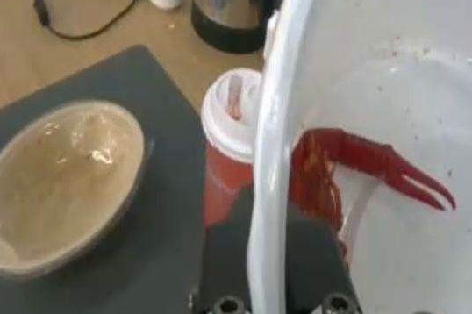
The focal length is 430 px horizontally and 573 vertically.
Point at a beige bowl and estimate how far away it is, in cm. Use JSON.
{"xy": [63, 180], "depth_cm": 54.1}
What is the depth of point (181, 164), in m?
0.619
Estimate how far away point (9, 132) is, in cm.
60.4
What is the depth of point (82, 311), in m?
0.485
